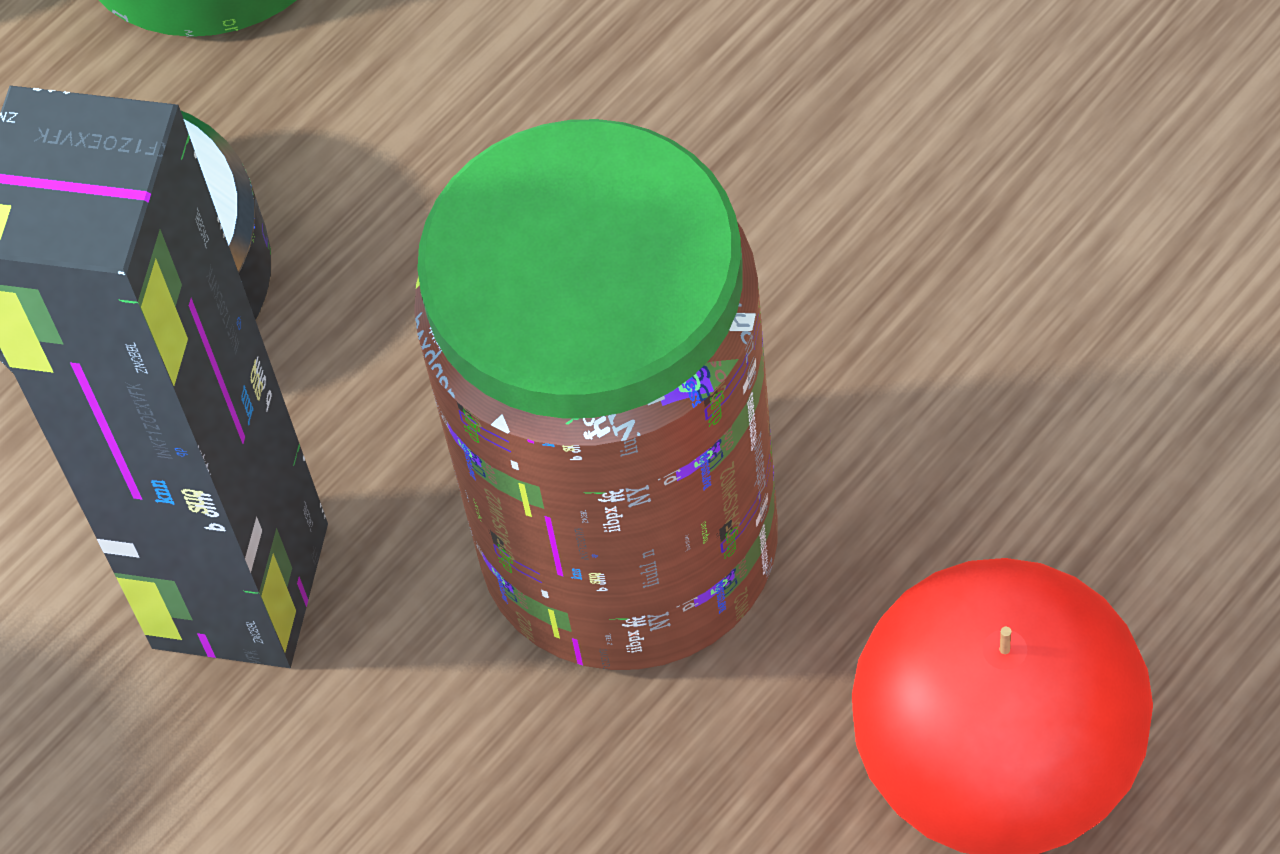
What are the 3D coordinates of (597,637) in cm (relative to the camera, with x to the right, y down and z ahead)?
(-1.1, 5.4, 80.5)

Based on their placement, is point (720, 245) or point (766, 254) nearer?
point (720, 245)

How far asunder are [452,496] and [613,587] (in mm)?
93

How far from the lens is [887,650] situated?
2.502 ft

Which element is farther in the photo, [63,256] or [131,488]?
[131,488]

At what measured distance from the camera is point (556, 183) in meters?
0.72

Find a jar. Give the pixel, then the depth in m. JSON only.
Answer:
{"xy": [602, 390], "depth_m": 0.699}

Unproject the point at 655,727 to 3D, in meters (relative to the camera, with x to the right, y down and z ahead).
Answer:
(0.004, 0.079, 0.819)

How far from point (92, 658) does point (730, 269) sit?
0.768ft

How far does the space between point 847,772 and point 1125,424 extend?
0.415 feet

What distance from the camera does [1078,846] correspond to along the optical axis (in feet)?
2.61

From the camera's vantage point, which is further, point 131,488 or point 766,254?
point 766,254

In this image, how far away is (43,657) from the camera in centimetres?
84.3

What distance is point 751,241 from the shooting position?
88.9 centimetres

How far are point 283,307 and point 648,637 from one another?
16.0 cm

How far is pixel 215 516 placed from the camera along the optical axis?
0.76 meters

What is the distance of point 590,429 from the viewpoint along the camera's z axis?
71.2 cm

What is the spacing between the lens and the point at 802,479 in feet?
2.79
